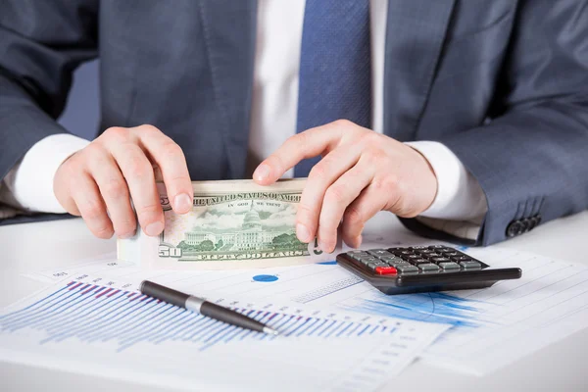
> how wide would u say the black pen is
0.9 centimetres.
